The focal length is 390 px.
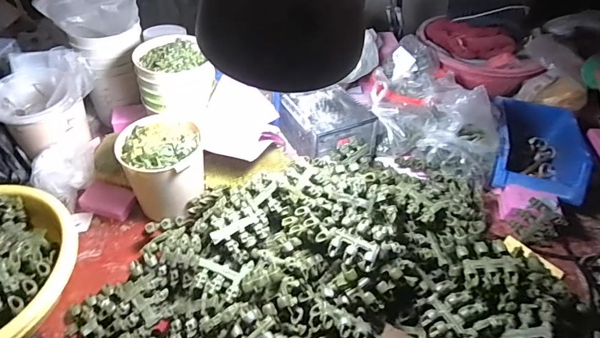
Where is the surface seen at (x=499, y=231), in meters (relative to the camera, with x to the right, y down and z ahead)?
(0.295, 0.092, 0.614)

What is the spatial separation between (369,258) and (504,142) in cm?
33.7

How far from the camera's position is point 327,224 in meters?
0.489

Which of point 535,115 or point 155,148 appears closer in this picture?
point 155,148

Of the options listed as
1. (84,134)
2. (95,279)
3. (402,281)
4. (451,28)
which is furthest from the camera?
(451,28)

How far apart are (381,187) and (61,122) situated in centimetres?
47.0

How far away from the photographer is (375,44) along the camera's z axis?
72.9 centimetres

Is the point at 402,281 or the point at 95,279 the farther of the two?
the point at 95,279

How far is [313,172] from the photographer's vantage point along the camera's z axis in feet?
1.690

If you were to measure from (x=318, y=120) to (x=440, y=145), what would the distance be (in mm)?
198

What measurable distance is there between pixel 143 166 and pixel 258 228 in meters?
0.169

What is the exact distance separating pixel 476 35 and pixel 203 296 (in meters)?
0.699

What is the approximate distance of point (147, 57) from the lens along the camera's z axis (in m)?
0.554

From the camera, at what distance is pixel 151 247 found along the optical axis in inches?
19.39

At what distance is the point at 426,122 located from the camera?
0.688 metres

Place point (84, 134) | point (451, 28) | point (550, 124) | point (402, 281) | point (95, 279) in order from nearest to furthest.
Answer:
point (402, 281), point (95, 279), point (84, 134), point (550, 124), point (451, 28)

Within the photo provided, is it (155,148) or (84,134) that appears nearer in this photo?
(155,148)

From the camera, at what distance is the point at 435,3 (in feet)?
4.338

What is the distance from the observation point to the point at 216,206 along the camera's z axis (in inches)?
19.06

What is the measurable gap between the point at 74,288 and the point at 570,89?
0.842 meters

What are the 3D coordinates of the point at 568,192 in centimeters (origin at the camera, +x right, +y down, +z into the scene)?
(40.3, 3.4, 62.5)

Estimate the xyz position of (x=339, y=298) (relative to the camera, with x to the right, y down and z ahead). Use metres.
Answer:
(0.043, 0.146, 0.461)

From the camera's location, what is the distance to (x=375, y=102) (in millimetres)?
696
